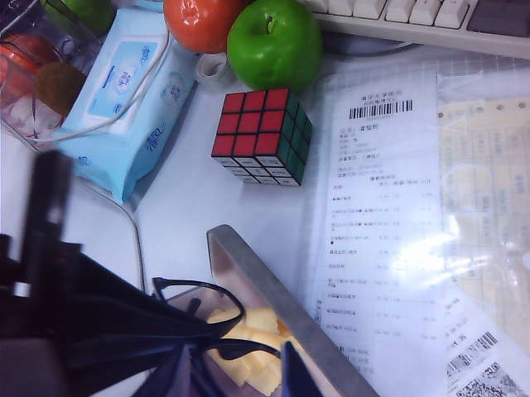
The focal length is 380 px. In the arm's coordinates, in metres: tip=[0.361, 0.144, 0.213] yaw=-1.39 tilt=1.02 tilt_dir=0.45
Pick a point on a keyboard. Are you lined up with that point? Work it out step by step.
Keyboard: pixel (490, 26)
Going straight down, the gripper lands at: (366, 359)
Offset right in the picture ≈ 0.107 m
Offset up in the picture ≈ 0.211 m
Picture right, in the arm's axes = (cos(yaw), sin(yaw)) = (cos(-1.39), sin(-1.39)) = (0.180, -0.984)
Picture up, in the arm's axes = (-sin(yaw), cos(yaw)) = (0.984, 0.180)
Move = offset right × picture right + offset up × picture up = 0.107 × (0.180, -0.984) + 0.211 × (0.984, 0.180) = (0.227, -0.067) m
New position = tip + move = (0.361, 0.144) + (0.227, -0.067) = (0.588, 0.077) m
Length of the move = √(0.227² + (-0.067)²) = 0.237 m
Lined up (within 0.02 m)? 0.237 ≥ 0.02, so no
